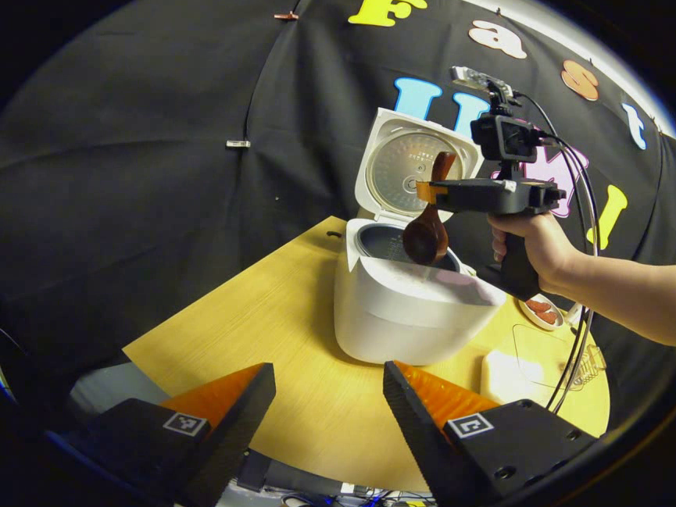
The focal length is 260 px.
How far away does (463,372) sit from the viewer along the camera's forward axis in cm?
37.2

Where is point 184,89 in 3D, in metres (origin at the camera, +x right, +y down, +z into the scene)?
(-0.436, -0.544, 0.464)

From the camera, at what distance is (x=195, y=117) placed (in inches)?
22.10

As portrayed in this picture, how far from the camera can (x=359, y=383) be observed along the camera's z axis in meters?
0.320

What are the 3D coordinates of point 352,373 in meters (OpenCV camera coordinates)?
(0.024, 0.204, 0.334)

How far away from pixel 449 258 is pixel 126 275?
2.825 ft

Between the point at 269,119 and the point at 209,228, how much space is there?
0.505m

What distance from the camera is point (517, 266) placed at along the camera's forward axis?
0.225 meters

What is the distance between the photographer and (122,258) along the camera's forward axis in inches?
20.66

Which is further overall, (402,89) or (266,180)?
(266,180)

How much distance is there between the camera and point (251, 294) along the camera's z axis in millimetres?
429

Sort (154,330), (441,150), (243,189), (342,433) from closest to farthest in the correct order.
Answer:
(342,433)
(154,330)
(441,150)
(243,189)

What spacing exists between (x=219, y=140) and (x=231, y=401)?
858 mm

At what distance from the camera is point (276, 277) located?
0.495 meters

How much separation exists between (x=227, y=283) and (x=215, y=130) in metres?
0.597

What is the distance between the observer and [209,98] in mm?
560

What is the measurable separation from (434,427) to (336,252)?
587mm

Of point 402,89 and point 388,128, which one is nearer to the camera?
point 388,128

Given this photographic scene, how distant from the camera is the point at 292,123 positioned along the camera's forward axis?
78.1cm

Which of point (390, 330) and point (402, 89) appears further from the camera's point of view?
point (402, 89)

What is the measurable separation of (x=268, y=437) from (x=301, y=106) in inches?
39.87

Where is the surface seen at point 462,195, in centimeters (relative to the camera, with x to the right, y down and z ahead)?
(11.7, -6.2, 20.9)

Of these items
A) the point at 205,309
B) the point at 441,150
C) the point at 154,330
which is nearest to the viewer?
the point at 154,330
